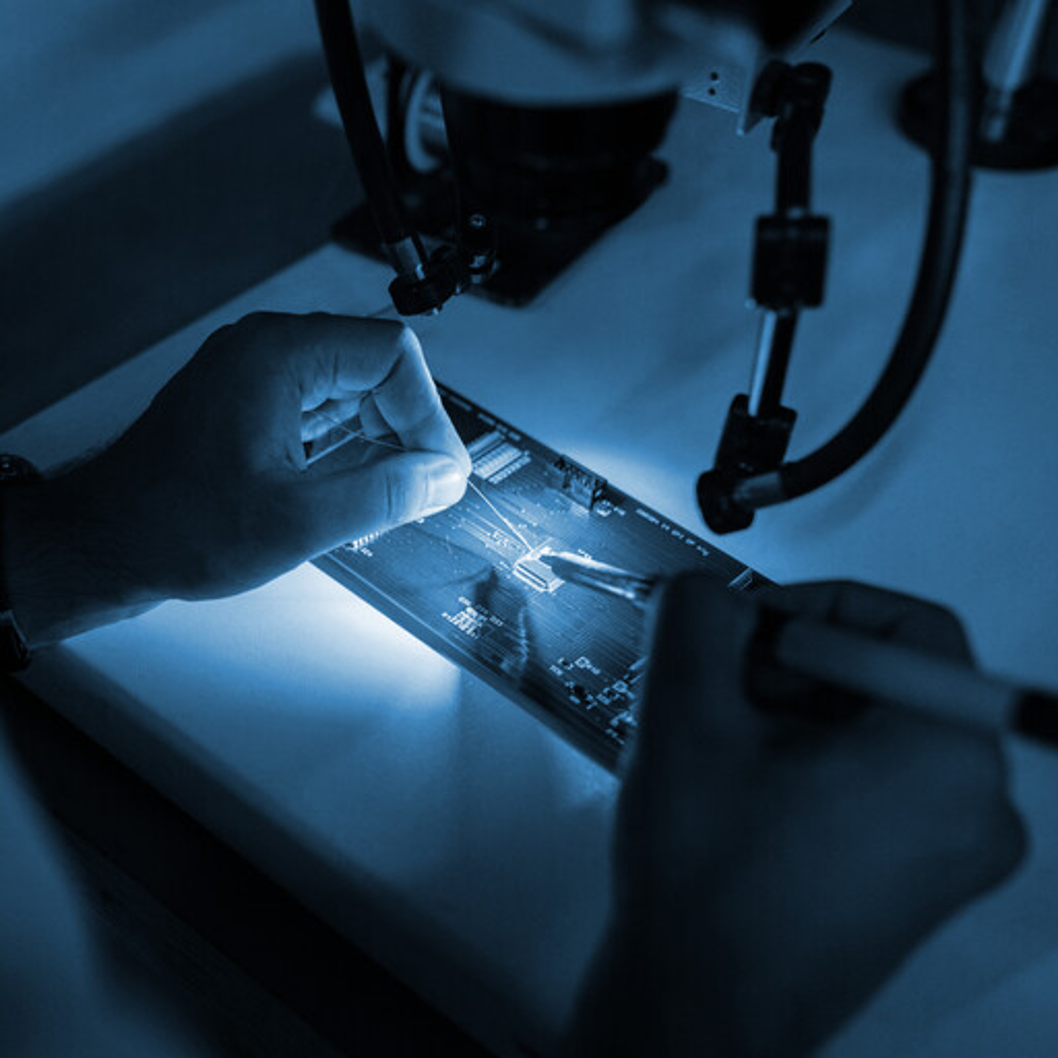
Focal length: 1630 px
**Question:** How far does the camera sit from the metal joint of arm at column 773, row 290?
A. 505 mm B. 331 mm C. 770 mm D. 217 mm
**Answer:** A

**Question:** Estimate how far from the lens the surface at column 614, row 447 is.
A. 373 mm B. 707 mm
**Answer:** B

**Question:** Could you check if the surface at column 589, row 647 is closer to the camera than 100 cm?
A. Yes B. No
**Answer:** A

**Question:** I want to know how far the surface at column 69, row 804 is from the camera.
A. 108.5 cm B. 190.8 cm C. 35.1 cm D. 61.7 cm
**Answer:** D

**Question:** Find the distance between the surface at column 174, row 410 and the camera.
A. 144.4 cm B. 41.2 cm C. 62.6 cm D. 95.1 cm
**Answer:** C

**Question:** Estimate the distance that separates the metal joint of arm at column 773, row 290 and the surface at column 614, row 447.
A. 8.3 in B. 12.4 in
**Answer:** A

